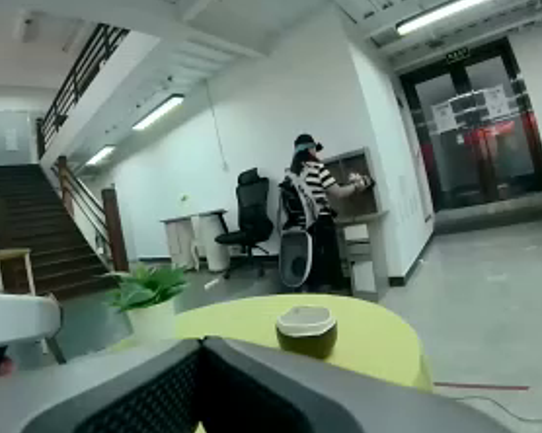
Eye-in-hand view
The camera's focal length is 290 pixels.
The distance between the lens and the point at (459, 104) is 3.8 metres.
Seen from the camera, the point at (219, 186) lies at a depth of 3.7 metres.
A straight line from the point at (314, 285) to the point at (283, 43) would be 2.5 metres long.
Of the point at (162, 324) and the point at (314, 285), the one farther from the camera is the point at (314, 285).
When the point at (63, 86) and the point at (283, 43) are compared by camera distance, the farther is the point at (63, 86).
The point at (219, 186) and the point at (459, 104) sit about 3.6 metres from each other.
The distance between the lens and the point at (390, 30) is 3.2 metres.
